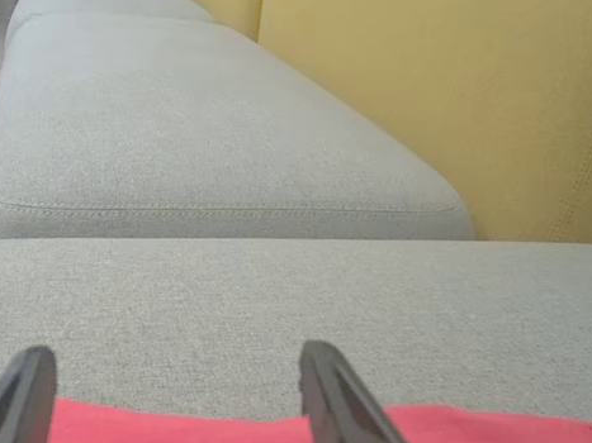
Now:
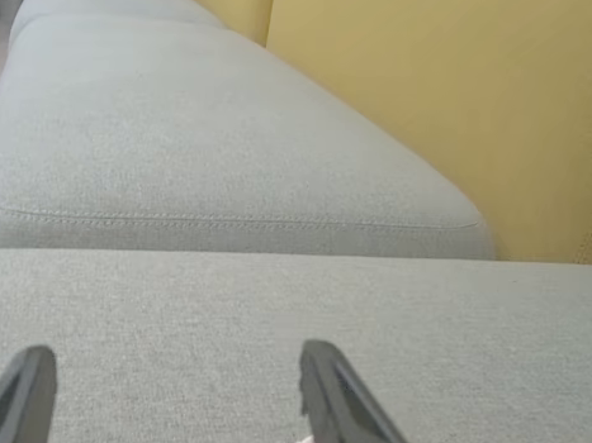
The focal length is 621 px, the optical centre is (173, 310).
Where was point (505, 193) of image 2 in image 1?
[484, 177]
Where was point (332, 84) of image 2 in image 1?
[321, 76]
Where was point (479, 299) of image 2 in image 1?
[446, 274]
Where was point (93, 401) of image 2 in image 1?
[87, 368]
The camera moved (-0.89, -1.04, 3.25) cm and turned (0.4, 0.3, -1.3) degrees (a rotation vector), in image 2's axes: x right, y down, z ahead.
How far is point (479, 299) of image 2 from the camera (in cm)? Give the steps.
In image 1: (446, 274)
Lens distortion: small
Corrected for the turn = (446, 274) rotated by (-0.4, -0.3, 1.3) degrees = (443, 285)
Disparity in x = 443 − 479 = -36 px
Pixels from centre = 443 − 173 = 270 px
Depth = (focal length × move right − pixels from centre × move ahead) ÷ disparity = (621 × (-0.89) − 270 × 3.25) ÷ (-36) = (-552.69 − 877.5) ÷ (-36) = -1430.19 ÷ (-36) = 39.7 cm
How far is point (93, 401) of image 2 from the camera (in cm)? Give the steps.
In image 1: (87, 368)
Lens distortion: small
Corrected for the turn = (87, 368) rotated by (-0.4, -0.3, 1.3) degrees = (82, 370)
Disparity in y = 370 − 401 = -31 px
Pixels from centre = 370 − 310 = 60 px
Depth = (focal length × move down − pixels from centre × move ahead) ÷ disparity = (621 × (-1.04) − 60 × 3.25) ÷ (-31) = (-645.84 − 195) ÷ (-31) = -840.84 ÷ (-31) = 27.1 cm
